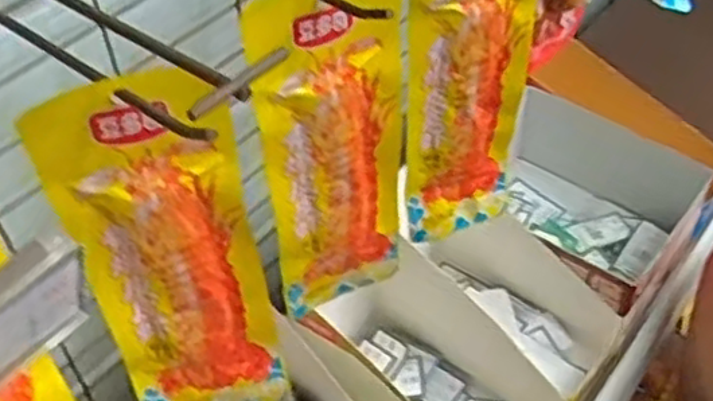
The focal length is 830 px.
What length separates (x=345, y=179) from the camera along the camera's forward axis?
0.434 m

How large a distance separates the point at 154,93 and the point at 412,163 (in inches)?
8.86

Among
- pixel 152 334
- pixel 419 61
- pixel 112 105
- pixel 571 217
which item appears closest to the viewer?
pixel 112 105

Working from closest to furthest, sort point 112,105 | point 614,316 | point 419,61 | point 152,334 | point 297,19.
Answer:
point 112,105 → point 297,19 → point 152,334 → point 419,61 → point 614,316

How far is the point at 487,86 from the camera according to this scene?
1.559 ft

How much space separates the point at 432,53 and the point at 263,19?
0.129 metres

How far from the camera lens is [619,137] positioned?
0.774m

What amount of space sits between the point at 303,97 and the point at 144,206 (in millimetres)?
87

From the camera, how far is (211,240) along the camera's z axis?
0.372m

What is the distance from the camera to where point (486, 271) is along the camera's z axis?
2.437ft

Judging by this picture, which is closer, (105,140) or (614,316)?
(105,140)

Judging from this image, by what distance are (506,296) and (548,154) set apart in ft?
0.616

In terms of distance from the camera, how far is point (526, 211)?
2.631 ft

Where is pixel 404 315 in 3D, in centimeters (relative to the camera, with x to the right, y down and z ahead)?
(4.0, 9.5, 69.9)

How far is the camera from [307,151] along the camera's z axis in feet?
1.348

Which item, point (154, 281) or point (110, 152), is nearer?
point (110, 152)

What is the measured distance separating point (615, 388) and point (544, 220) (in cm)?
16.5

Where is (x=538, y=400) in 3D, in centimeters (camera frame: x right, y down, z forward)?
(14.1, 15.3, 64.5)

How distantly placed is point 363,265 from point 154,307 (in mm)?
146

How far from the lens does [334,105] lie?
0.392 m

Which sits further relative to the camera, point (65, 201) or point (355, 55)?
point (355, 55)

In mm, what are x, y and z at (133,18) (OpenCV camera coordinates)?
(-139, -114, 523)

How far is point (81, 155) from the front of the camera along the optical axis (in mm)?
322
